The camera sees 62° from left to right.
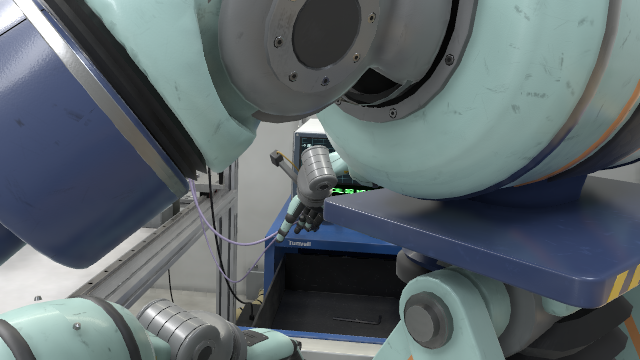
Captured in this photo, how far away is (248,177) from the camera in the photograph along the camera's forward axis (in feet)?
8.945

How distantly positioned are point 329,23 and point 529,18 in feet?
0.311

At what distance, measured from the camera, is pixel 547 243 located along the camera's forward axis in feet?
0.938

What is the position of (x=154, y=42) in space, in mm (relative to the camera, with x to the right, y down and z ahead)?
(-58, -48, 187)

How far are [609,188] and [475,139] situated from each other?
0.784 ft

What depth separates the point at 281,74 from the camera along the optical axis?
218 mm

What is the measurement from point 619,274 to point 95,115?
236 millimetres

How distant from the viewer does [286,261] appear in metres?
1.192

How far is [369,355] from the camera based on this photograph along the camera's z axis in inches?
28.62

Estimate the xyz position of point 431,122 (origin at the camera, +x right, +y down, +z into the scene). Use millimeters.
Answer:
(60, -31, 287)

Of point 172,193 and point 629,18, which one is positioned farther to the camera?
point 629,18

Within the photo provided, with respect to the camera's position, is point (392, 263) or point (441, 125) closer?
point (441, 125)

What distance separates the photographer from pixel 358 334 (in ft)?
3.335

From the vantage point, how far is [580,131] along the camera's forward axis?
0.287 m

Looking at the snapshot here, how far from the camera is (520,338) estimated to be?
1.097ft

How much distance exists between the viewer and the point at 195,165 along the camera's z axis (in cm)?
23.2

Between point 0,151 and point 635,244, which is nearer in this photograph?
point 0,151

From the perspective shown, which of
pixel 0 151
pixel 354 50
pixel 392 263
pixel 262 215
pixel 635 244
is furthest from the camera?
pixel 262 215

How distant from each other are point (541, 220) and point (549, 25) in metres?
0.136

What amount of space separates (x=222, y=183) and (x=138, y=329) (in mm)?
1296

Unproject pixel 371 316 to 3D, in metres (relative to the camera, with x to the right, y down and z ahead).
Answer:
(0.105, 0.279, 1.094)

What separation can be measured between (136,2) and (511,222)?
245mm

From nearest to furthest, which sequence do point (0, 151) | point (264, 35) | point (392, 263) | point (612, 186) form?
point (0, 151) → point (264, 35) → point (612, 186) → point (392, 263)
